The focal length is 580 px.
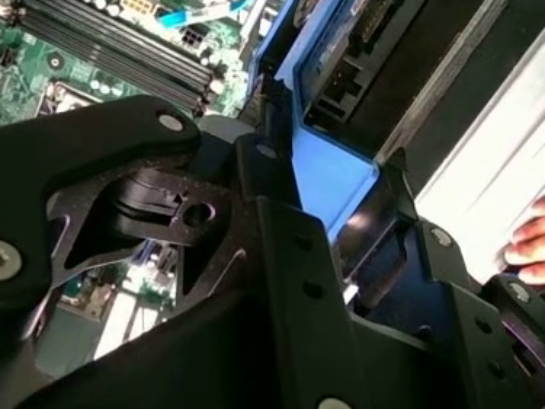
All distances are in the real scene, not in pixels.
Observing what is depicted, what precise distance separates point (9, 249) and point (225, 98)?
0.34 meters

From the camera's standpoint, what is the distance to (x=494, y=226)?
1.550 ft

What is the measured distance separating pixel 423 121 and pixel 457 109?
15mm

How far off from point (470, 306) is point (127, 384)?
0.06 m

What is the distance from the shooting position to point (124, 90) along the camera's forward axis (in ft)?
1.32

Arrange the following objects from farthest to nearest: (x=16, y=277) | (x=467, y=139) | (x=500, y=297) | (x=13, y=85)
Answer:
(x=467, y=139) → (x=13, y=85) → (x=500, y=297) → (x=16, y=277)

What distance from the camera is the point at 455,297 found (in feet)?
0.32

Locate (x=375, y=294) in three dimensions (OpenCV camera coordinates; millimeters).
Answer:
(23, 20, 126)

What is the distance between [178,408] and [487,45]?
0.675 feet

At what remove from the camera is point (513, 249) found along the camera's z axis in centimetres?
46.5

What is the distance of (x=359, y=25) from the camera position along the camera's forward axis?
0.14 metres

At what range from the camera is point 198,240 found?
11.2 centimetres

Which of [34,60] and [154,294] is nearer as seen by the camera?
[34,60]

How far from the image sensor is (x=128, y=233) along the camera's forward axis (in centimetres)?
10.6

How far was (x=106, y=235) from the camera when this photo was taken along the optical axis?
0.10 metres

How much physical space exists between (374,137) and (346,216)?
0.87 inches

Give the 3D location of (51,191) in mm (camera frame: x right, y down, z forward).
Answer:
(-31, -2, 81)

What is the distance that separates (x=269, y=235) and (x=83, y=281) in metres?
0.41

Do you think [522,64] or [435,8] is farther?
[522,64]

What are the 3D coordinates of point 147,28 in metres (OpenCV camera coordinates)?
(-0.082, -0.116, 0.375)

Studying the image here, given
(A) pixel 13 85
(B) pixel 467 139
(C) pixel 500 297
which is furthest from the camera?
(B) pixel 467 139

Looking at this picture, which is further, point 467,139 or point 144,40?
point 467,139

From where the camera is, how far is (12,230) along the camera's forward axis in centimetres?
7.2
